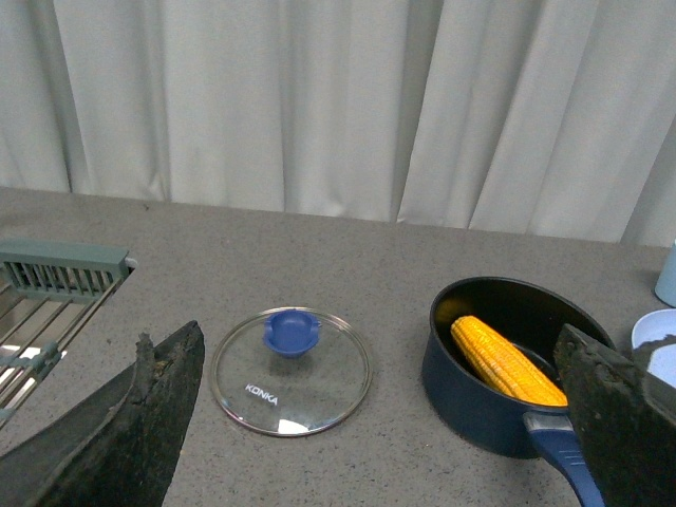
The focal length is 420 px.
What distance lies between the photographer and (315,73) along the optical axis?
61.4cm

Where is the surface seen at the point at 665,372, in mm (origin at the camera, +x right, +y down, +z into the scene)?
(373, 127, 474)

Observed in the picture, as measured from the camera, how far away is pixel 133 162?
0.718 m

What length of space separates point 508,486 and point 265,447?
0.213 metres

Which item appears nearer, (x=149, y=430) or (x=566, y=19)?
(x=149, y=430)

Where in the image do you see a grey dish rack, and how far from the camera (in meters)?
(48,292), 0.632 meters

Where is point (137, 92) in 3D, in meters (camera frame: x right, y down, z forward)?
(-0.314, -0.264, 0.658)

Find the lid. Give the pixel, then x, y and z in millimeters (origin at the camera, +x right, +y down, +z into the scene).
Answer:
[290,370], at (-49, 117, 447)

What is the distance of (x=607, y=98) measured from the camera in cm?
60.0

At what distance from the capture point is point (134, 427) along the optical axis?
7.0cm

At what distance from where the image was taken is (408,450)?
0.380m

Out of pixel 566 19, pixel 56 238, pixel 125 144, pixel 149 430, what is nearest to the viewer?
pixel 149 430

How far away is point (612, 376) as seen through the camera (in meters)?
0.080

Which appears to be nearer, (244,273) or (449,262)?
(244,273)

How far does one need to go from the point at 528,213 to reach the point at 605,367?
691mm

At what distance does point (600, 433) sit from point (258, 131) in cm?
65.2

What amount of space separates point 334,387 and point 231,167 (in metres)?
0.430

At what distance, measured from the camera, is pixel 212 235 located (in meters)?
0.666

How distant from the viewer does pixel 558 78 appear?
0.576 metres
